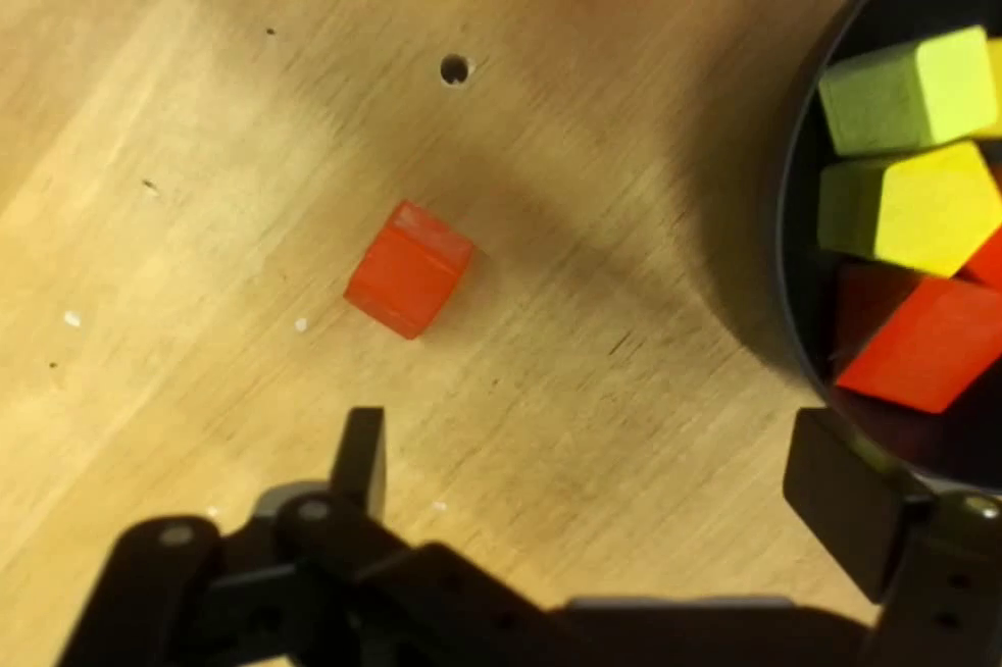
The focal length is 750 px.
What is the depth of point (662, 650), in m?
0.09
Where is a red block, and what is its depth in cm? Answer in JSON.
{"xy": [404, 278], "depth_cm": 23.2}
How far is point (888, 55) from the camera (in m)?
0.21
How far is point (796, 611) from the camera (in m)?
0.10
